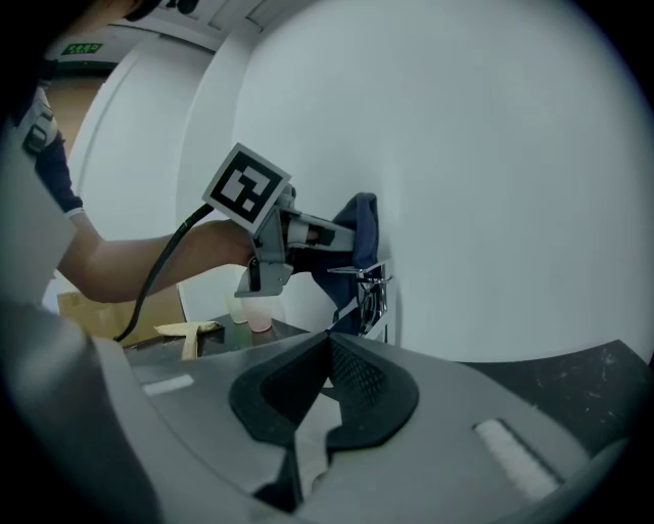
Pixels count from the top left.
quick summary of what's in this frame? A person's arm is working a hand-held gripper with a black-and-white marker on it, by a dark blue cloth and a shiny metal object at a black tabletop against a white wall.
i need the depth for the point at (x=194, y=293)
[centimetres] The point at (x=194, y=293) lies at roughly 41.3 centimeters from the camera.
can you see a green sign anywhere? Yes, there's a green sign at the upper left.
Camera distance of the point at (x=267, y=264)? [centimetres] The camera is separated from the point at (x=267, y=264) by 16.7 centimeters.
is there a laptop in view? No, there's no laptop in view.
